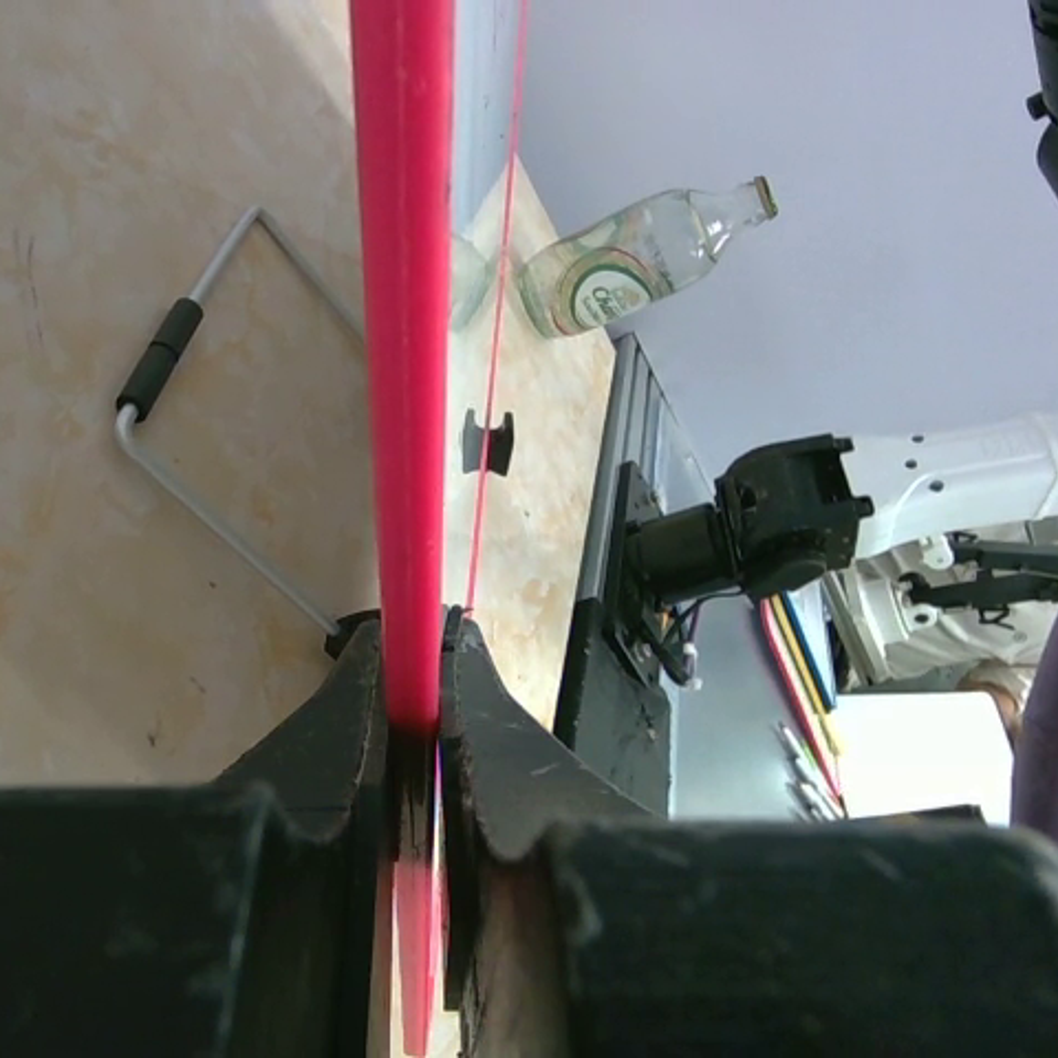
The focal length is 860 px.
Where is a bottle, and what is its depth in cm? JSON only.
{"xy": [660, 243], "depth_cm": 56.4}
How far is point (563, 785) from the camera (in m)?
0.08
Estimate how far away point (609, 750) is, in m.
0.49
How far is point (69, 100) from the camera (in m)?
0.29
